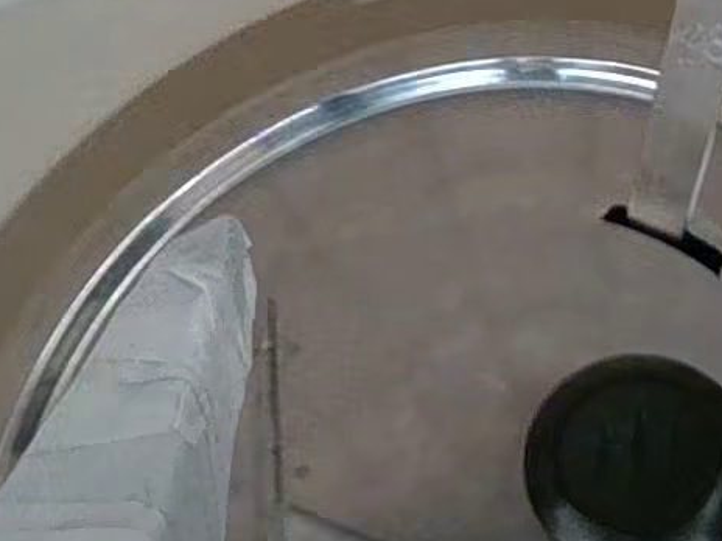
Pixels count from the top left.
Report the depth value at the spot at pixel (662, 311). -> The spot at pixel (662, 311) sits about 223 mm away.
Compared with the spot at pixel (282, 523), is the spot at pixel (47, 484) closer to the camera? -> Yes
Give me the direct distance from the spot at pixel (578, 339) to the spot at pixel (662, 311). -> Approximately 20 mm.
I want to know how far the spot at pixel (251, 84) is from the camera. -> 278 mm.
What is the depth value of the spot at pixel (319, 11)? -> Roughly 283 mm.
